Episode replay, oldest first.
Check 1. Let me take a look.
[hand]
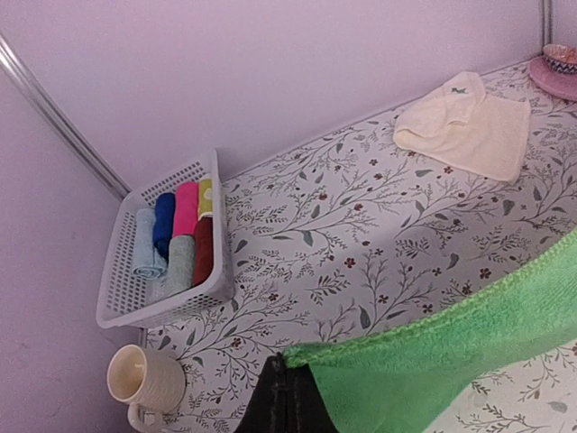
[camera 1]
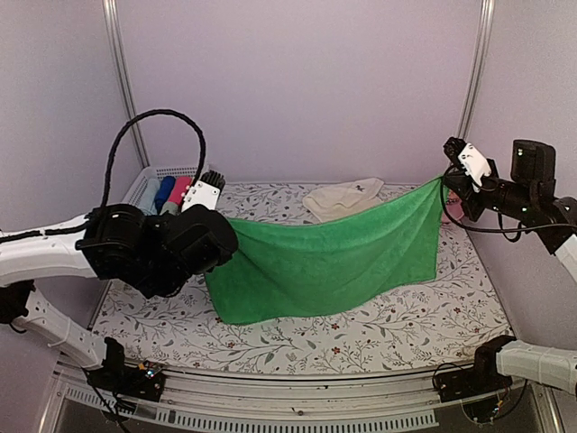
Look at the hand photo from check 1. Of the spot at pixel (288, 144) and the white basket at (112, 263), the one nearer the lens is the white basket at (112, 263).
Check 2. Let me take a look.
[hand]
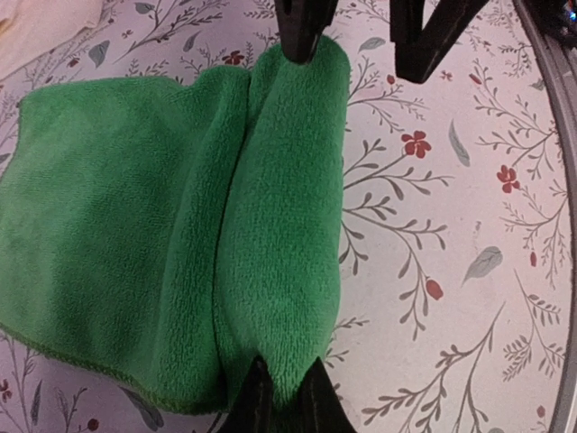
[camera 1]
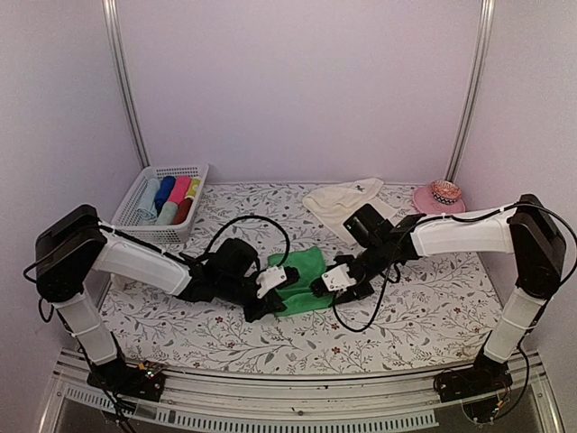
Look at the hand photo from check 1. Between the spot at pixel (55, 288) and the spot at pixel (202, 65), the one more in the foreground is the spot at pixel (55, 288).
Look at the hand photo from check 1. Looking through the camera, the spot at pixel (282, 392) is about 70 mm away.
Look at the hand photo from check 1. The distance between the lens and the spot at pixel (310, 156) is 640 mm.
